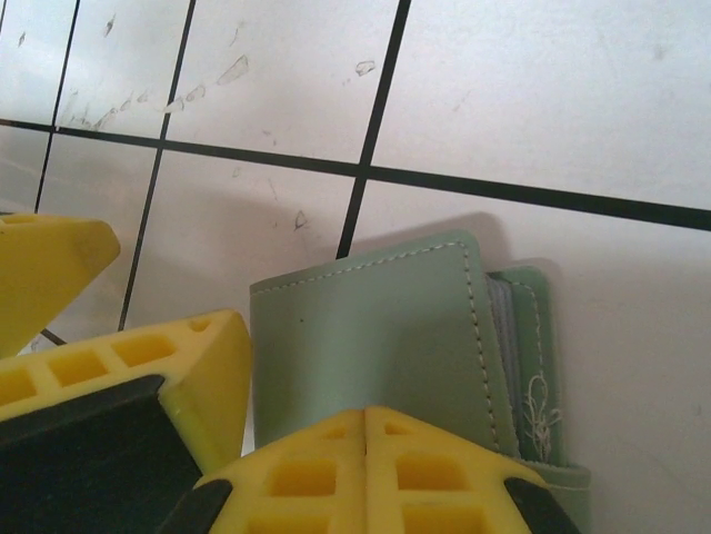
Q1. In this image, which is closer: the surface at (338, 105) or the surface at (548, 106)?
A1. the surface at (548, 106)

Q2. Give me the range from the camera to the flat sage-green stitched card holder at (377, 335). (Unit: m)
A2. about 0.104 metres

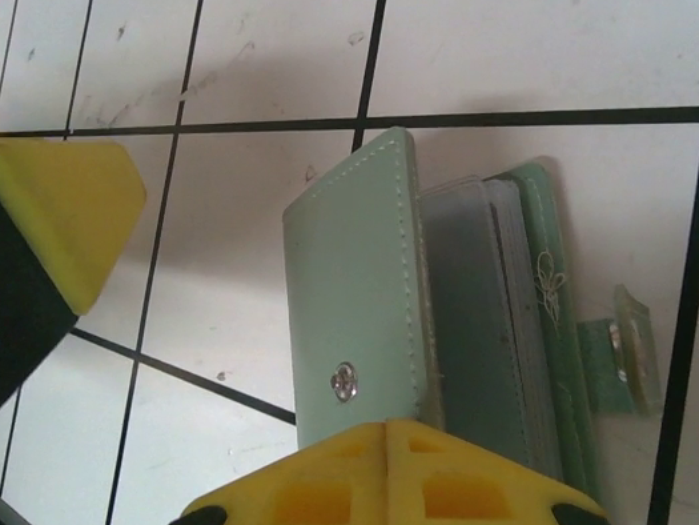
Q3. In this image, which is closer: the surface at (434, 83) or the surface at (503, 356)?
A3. the surface at (503, 356)

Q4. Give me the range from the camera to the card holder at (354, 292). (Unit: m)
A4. about 0.117 metres

